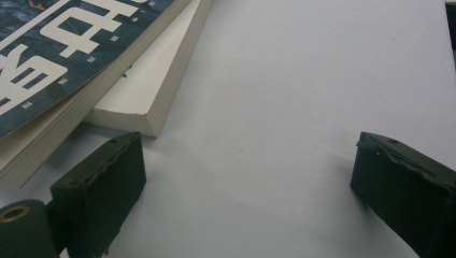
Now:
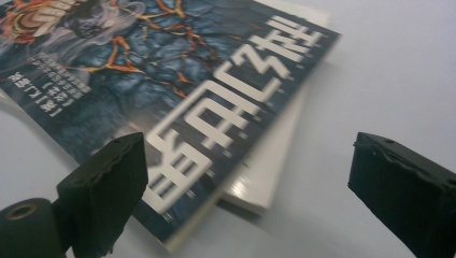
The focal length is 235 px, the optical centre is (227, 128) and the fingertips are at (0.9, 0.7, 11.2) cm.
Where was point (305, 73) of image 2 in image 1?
out of view
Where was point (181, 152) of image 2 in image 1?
[28, 66]
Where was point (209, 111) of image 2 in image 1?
[73, 19]
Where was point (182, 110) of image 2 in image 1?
[37, 22]
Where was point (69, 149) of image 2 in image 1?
out of view
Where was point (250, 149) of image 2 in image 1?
[124, 52]
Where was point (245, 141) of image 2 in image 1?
[116, 43]
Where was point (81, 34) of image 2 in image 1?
out of view
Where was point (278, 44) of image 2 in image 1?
out of view
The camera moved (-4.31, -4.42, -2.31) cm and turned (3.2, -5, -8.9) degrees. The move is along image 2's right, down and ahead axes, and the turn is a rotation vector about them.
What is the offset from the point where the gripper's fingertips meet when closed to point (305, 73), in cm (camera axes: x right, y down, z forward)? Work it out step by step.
In image 1: out of view, so can't triangulate
Estimated depth ≈ 15.5 cm
Right of the camera = (x - centre x) · depth / focal length = (305 - 227) · 15.5 / 235 = 5.1 cm
Down from the camera = (y - centre y) · depth / focal length = (73 - 128) · 15.5 / 235 = -3.6 cm
Offset = (right, down, depth) - fingertips = (5.1, -3.6, 15.5) - (0.9, 0.7, 11.2) = (4.2, -4.3, 4.3) cm
Between the fingers? no
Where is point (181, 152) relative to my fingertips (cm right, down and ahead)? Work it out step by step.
In image 1: (28, 66)
Lens distortion: small
Without the rotation = (28, 66) rotated by (-3.2, 5, 8.9) degrees = (73, 57)
Parallax in x = 73 - 181 = -108 px
Pixels from centre = 73 - 227 = -154 px
Depth = (focal length · move right - pixels from centre · move ahead) / parallax = (235 · (-4.31) - (-154) · (-2.31)) / (-108) = (-1012.85 - 355.74) / (-108) = -1368.59 / (-108) = 12.7 cm
Right of the camera = (x - centre x) · depth / focal length = (181 - 227) · 12.7 / 235 = -2.5 cm
Down from the camera = (y - centre y) · depth / focal length = (152 - 128) · 12.7 / 235 = 1.3 cm
Offset = (right, down, depth) - fingertips = (-2.5, 1.3, 12.7) - (0.9, 0.7, 11.2) = (-3.4, 0.6, 1.5) cm
Between the fingers? maybe
